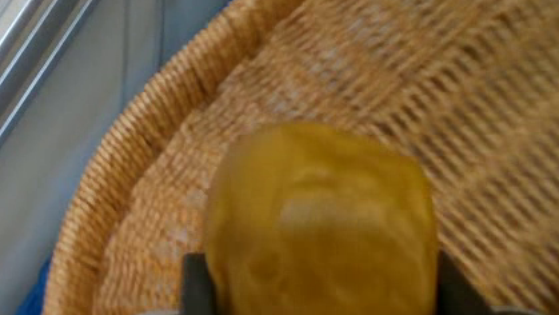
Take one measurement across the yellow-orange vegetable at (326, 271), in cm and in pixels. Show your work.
True size ≈ 4.4 cm
Opposite edges: (211, 271), (436, 271)
Apparent size = 436 - 211 = 225 px
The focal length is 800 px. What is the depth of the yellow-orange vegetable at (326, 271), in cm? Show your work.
Depth = focal length * true size / apparent size = 800 * 4.4 / 225 = 15.6 cm
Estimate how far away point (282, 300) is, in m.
0.153
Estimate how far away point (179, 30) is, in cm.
70.3
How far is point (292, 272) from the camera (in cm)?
15.2
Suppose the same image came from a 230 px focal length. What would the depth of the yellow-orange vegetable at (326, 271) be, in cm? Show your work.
Depth = focal length * true size / apparent size = 230 * 4.4 / 225 = 4.5 cm
